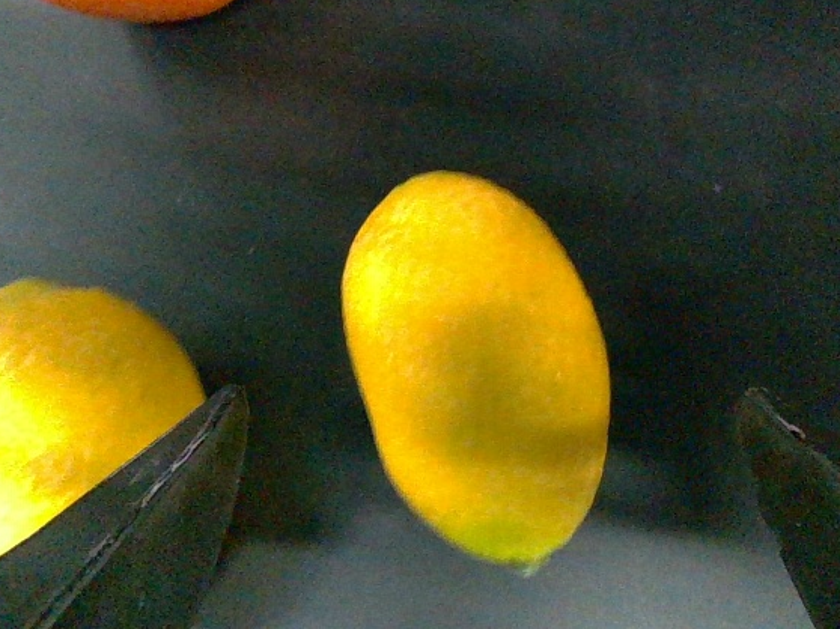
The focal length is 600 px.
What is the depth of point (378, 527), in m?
0.148
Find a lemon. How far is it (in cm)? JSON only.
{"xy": [476, 366], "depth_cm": 11.2}
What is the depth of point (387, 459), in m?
0.123
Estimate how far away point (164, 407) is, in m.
0.123
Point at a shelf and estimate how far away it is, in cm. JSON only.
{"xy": [664, 133], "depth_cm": 17.5}
